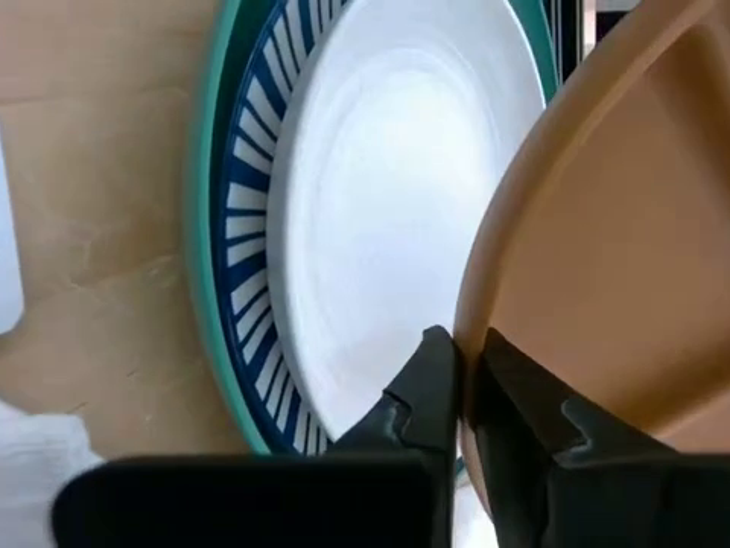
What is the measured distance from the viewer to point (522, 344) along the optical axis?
111mm

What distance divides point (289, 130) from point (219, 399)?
0.285 feet

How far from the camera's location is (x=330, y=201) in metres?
0.16

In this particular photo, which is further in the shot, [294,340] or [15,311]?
[294,340]

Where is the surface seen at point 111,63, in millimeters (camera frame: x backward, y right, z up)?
(-128, -63, 53)

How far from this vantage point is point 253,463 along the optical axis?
0.117ft

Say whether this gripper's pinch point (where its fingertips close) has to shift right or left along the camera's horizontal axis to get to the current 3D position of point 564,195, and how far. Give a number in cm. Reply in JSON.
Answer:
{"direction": "right", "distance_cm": 2.2}

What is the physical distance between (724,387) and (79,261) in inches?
6.67

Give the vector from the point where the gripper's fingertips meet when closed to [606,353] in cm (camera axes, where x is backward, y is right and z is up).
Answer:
(-0.9, 3.9, -0.1)

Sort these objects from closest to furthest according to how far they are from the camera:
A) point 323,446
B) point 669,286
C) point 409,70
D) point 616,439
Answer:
point 616,439 → point 669,286 → point 323,446 → point 409,70

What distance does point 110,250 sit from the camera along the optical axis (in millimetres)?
132

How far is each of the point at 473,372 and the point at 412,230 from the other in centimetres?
11.2

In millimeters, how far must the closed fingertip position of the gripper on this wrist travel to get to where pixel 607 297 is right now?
39

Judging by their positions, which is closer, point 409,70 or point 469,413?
point 469,413

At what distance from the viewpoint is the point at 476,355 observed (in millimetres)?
89

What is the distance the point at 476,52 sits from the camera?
0.663 feet

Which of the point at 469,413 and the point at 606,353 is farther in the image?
the point at 606,353

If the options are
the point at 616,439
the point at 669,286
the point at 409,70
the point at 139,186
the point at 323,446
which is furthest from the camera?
the point at 409,70

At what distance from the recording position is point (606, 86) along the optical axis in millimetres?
75

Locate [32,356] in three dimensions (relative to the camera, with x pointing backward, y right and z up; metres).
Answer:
(-0.120, -0.076, -0.019)

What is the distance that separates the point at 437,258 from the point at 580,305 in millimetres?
103

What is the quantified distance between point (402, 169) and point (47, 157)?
0.365 ft

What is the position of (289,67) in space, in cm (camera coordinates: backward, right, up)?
(-13.3, -2.0, 5.5)

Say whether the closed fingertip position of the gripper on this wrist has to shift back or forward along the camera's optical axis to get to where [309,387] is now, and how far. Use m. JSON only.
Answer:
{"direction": "forward", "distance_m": 0.037}

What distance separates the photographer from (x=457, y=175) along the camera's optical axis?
217 mm

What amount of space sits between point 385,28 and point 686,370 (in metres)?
0.14

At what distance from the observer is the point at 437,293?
0.698 feet
